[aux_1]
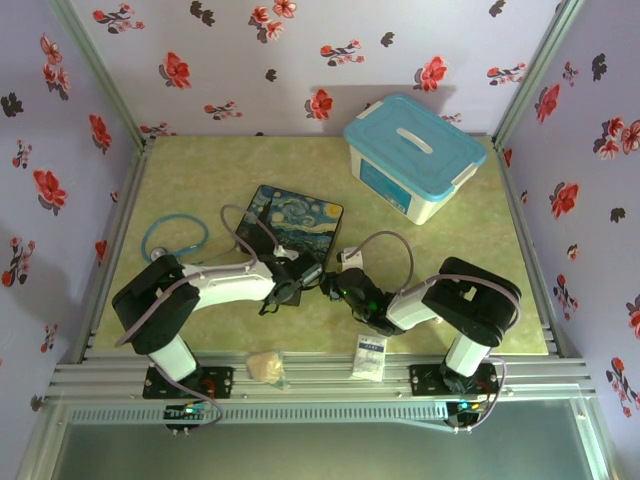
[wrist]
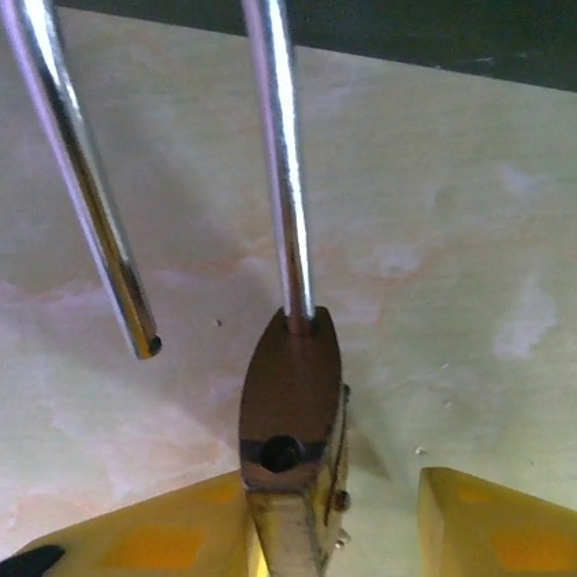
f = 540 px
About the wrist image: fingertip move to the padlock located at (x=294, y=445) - 0.7 centimeters to the left, then 1.8 centimeters up, then 1.5 centimeters back
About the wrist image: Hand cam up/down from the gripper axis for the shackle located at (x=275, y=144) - up
